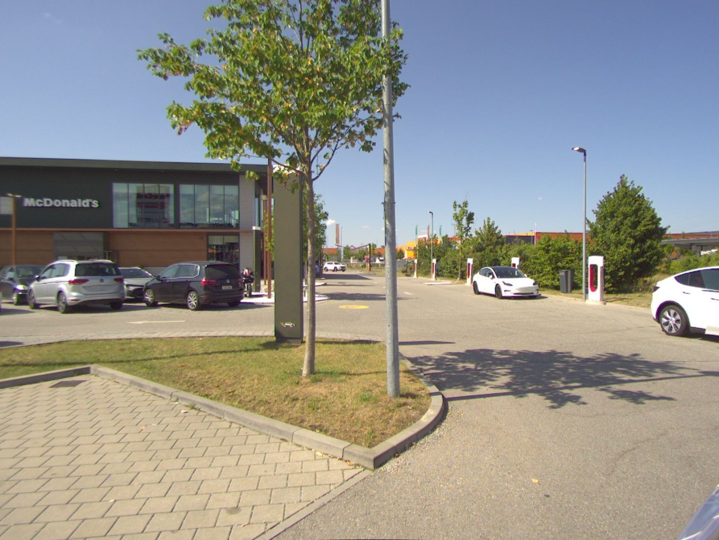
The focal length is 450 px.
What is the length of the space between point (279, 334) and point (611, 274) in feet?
58.1

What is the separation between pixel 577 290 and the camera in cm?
2340

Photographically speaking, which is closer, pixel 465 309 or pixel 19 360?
pixel 19 360

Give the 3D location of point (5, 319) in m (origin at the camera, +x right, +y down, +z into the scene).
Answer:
(-9.75, 1.31, 12.67)

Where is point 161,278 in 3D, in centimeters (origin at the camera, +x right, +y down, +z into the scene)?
(-689, 29, 1578)

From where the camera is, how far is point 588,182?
17.9 metres

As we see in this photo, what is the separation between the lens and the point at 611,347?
26.9 ft

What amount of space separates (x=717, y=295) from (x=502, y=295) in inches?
460

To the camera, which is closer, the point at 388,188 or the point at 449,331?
the point at 388,188

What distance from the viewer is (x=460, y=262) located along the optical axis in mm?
39838

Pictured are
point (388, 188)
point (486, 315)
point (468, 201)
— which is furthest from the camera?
point (468, 201)

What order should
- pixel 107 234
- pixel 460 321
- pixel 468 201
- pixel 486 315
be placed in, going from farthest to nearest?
pixel 107 234 > pixel 468 201 > pixel 486 315 > pixel 460 321

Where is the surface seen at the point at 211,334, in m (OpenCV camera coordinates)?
(-2.94, 1.24, 9.04)

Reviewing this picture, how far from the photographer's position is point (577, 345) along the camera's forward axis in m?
8.32

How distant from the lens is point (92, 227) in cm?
3762

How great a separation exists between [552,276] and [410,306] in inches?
499

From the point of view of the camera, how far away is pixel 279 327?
789 centimetres

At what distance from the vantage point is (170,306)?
1609 centimetres

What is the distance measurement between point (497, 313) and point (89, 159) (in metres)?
35.0

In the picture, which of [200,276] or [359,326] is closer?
[359,326]

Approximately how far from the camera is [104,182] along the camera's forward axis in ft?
123

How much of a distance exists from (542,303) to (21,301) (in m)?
20.5

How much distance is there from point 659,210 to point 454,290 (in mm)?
11206
